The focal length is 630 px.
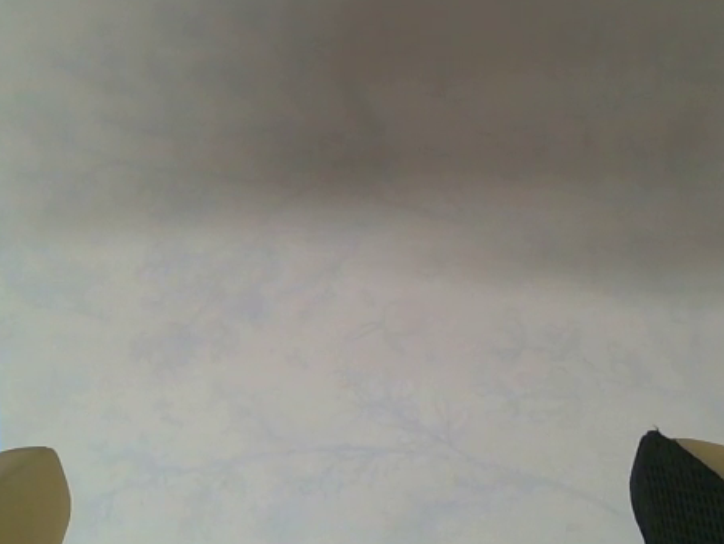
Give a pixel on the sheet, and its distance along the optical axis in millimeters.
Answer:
[376, 252], 147 millimeters

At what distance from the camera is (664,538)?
0.090 m

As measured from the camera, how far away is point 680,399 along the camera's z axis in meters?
0.145

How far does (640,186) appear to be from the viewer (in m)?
0.136

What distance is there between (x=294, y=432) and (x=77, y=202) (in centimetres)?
7.9

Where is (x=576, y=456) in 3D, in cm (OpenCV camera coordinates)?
(5.0, 4.3, 15.0)

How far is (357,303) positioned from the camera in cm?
15.0

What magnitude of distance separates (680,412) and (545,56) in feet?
0.282

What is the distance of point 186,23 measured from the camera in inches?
5.58

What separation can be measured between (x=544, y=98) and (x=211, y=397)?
0.352ft

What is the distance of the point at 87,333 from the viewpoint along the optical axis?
0.526 ft

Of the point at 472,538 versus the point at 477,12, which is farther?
the point at 472,538

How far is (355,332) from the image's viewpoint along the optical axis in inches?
5.95

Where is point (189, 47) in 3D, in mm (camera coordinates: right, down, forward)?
(-41, -53, 143)

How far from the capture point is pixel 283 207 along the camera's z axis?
147 millimetres

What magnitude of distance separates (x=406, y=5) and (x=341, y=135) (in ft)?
0.105

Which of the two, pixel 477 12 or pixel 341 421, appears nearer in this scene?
pixel 477 12

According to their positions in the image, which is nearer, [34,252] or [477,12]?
[477,12]
